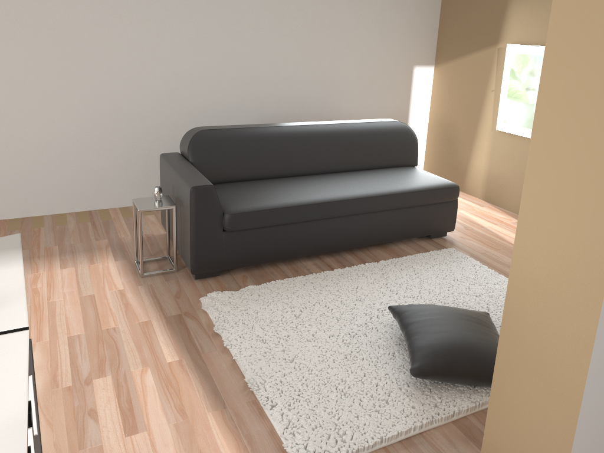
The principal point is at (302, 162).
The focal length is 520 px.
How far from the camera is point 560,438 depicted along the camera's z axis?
126cm

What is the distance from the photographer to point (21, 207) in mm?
4266

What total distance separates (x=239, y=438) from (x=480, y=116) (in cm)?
408

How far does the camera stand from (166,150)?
185 inches

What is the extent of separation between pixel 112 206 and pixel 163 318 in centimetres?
196

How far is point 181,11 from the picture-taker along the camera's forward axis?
175 inches

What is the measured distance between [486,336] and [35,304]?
2.49 m

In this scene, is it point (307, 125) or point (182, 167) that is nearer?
point (182, 167)

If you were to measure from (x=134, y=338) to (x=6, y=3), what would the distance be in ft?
9.00

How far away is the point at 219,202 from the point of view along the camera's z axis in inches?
129

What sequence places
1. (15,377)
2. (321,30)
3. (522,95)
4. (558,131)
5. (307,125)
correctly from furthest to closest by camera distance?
(321,30) > (522,95) > (307,125) > (15,377) > (558,131)

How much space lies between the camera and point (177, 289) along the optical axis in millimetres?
3253

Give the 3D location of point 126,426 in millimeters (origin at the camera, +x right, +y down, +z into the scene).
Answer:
(-722, 1086, 2137)

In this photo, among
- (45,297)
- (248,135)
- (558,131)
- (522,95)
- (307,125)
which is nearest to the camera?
(558,131)

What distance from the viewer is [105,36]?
4236mm

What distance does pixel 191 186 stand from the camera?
3.19 metres

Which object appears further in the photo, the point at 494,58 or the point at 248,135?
the point at 494,58

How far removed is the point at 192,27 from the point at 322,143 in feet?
5.06

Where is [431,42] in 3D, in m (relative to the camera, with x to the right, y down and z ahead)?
(1.42, -1.32, 5.71)

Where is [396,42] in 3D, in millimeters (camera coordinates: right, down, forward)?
(997, -1273, 5501)

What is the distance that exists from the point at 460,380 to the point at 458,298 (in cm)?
92

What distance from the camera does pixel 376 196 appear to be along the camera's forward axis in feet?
12.5

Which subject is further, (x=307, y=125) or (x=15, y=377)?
(x=307, y=125)
